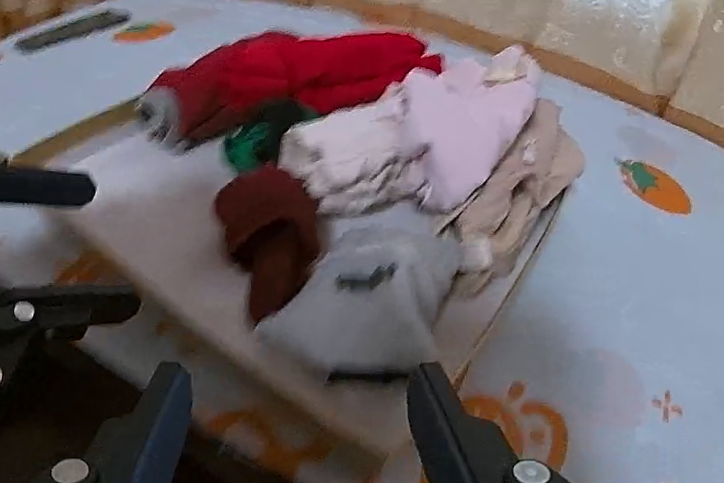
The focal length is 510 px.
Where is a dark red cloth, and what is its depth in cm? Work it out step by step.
Location: (265, 209)
Edge pixels: (230, 254), (317, 224)
Size in the image = sqrt((317 - 230)^2 + (254 - 224)^2) = 92 px
Physical size ≈ 4.7 cm
Depth = focal length * physical size / size in the image = 510 * 4.7 / 92 = 26.1 cm
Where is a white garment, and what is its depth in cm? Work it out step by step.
Location: (347, 161)
Edge pixels: (332, 112), (369, 209)
Size in the image = sqrt((369 - 332)^2 + (209 - 112)^2) = 104 px
Physical size ≈ 6.2 cm
Depth = focal length * physical size / size in the image = 510 * 6.2 / 104 = 30.4 cm
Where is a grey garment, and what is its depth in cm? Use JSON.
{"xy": [370, 301], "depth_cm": 21.0}
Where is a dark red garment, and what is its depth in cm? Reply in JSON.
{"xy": [219, 90], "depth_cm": 35.4}
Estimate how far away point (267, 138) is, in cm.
31.5
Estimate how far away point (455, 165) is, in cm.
24.6
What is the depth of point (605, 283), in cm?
26.8
